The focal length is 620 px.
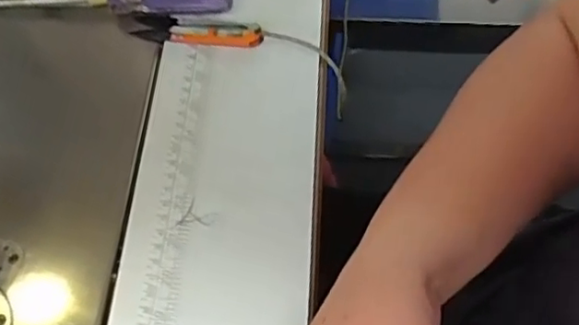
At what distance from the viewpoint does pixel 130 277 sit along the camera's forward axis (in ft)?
1.242

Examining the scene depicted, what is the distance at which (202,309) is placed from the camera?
0.369m

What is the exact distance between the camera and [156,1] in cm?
46.3

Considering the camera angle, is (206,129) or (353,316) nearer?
(353,316)

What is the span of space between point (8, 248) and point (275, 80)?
20.7cm

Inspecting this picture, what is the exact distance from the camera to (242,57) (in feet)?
1.490

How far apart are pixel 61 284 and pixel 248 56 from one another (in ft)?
0.737

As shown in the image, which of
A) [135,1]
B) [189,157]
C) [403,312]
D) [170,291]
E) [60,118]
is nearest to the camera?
[403,312]

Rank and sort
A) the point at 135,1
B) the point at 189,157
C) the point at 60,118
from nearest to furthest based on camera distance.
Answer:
the point at 189,157 → the point at 135,1 → the point at 60,118

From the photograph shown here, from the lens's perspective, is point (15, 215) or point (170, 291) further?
point (15, 215)

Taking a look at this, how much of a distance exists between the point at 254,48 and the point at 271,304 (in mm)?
188

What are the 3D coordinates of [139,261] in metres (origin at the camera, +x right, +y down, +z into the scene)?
(-0.091, 0.061, 0.383)

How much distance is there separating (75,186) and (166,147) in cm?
27.6

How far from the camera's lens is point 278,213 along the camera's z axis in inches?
15.93

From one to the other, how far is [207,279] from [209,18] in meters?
0.200

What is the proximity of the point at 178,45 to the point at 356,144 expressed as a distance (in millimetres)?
629

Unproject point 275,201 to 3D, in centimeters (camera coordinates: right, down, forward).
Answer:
(-0.9, 2.5, 40.9)

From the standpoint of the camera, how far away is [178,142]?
0.423 m

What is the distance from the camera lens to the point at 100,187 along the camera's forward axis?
2.173ft

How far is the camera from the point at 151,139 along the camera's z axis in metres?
0.418

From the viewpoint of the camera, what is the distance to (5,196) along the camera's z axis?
2.119ft

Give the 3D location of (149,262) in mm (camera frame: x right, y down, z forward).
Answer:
(-85, 61, 383)

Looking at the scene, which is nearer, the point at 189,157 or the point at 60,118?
the point at 189,157
